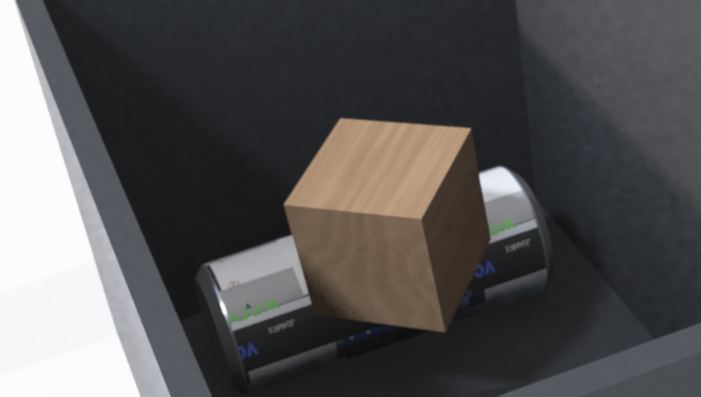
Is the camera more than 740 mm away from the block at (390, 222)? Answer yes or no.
no
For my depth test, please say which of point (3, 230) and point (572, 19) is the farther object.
point (3, 230)
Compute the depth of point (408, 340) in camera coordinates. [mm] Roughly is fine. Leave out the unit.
623
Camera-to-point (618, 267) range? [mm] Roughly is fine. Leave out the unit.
615
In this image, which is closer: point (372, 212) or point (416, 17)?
point (372, 212)
